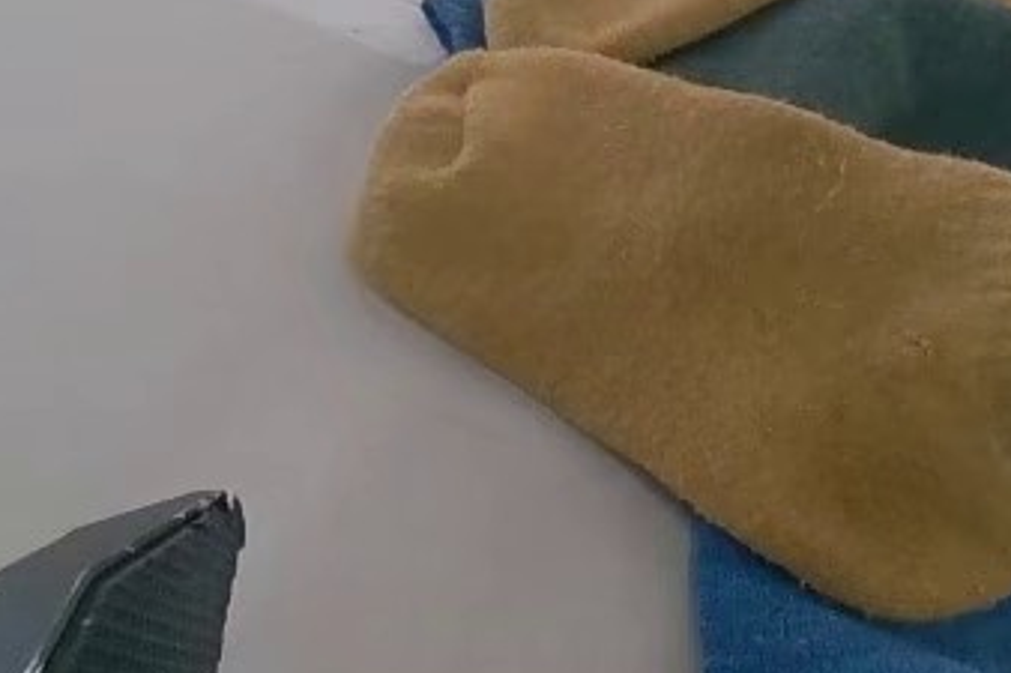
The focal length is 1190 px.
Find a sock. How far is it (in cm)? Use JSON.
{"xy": [779, 306], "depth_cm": 22.7}
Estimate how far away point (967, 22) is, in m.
0.264
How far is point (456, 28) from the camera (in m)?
0.311
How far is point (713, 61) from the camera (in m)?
0.266
